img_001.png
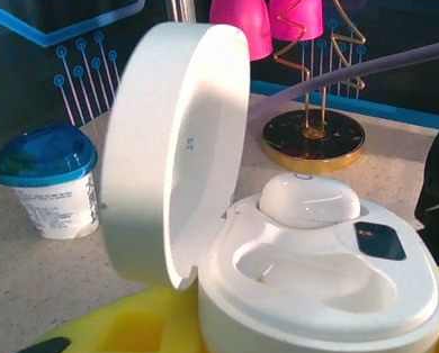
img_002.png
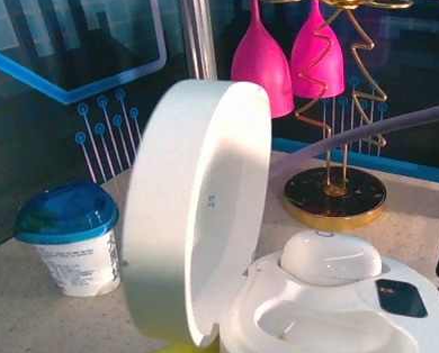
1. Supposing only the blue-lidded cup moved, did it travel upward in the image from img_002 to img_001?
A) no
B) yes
B) yes
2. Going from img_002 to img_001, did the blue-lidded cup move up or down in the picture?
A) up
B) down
A) up
